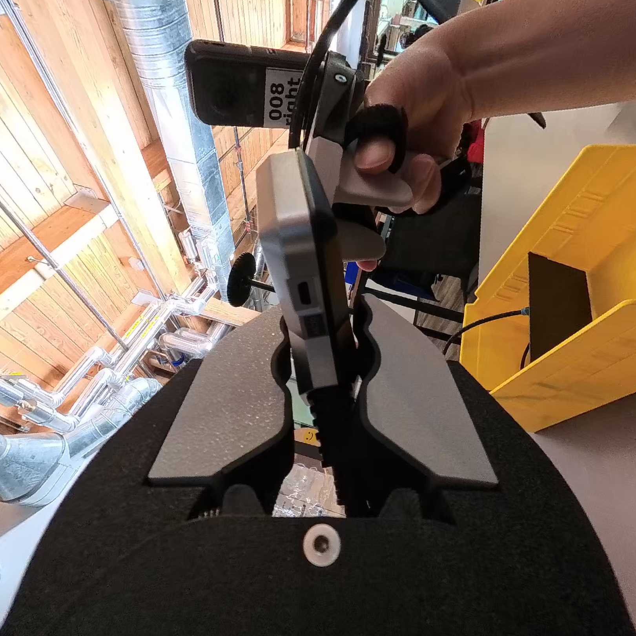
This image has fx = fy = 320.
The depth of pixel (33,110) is 7 feet.
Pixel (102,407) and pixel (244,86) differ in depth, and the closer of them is pixel (244,86).
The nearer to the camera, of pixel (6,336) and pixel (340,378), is pixel (340,378).
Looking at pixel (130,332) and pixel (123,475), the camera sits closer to pixel (123,475).
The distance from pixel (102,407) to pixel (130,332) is 2 feet.
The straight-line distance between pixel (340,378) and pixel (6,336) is 11 feet.
